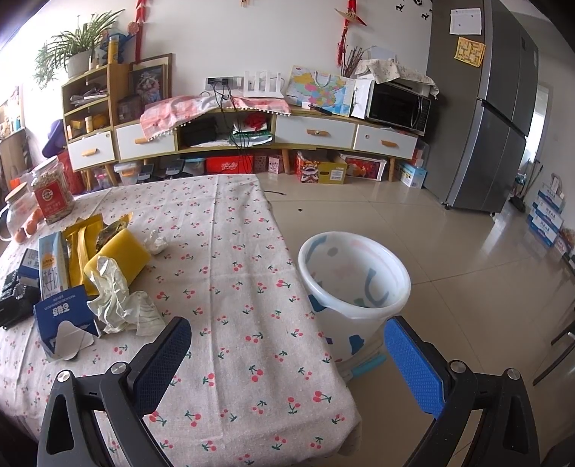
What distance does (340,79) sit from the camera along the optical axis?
124.5 centimetres

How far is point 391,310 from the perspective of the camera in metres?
0.279

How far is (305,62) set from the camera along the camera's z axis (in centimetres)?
119.4

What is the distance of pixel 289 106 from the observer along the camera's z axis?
4.017 ft

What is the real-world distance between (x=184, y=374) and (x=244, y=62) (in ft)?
5.039

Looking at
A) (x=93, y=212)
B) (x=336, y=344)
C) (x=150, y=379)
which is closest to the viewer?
(x=150, y=379)

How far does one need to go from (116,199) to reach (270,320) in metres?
0.468

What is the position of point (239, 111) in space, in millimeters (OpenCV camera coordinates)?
(-250, -645, 1088)

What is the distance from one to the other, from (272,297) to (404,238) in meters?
0.909

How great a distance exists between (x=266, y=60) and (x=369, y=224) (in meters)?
1.157

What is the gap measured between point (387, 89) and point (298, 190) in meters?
0.822

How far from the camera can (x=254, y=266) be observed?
1.045ft

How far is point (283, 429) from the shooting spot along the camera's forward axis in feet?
0.480

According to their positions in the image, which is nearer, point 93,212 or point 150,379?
point 150,379

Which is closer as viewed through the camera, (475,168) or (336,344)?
(336,344)

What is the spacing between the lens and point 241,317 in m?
0.243

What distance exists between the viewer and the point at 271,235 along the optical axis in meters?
0.381

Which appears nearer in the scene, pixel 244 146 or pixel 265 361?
pixel 265 361

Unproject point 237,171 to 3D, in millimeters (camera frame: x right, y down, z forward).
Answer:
(-300, -372, 1344)

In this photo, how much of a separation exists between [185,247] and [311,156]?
1.166m

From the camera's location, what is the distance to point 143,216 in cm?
39.4

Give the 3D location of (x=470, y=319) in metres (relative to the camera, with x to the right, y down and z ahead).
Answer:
(0.674, 0.301, 0.614)

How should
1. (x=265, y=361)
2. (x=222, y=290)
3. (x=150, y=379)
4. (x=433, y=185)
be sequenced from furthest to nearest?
(x=433, y=185) > (x=222, y=290) > (x=265, y=361) > (x=150, y=379)
